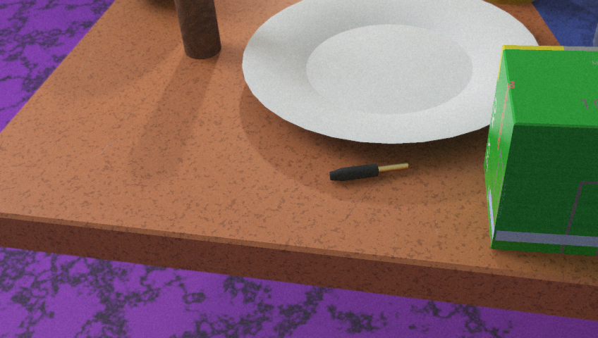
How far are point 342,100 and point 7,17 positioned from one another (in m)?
2.105

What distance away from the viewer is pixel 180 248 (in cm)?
35.6

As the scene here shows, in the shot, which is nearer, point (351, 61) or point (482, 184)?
point (482, 184)

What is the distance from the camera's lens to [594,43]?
18.07 inches

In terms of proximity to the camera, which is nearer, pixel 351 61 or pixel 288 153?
pixel 288 153

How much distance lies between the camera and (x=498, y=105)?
1.074 feet

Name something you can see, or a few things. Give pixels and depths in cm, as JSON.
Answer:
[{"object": "plug", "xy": [364, 171], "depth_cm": 36.9}]

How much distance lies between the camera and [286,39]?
18.62 inches

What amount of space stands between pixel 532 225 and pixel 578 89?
6.6 centimetres

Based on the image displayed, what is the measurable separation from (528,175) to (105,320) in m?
1.103

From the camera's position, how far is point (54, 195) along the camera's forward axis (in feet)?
1.245

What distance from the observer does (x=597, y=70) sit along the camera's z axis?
30.2 centimetres

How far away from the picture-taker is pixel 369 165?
0.370m

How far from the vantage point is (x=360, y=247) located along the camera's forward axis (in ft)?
1.099

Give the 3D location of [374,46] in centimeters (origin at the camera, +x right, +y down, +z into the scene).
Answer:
(5.3, -8.6, 47.1)

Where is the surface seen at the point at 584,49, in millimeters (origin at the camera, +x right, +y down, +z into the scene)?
(135, -56, 315)

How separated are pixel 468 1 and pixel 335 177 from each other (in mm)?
205

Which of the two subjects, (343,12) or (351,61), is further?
(343,12)
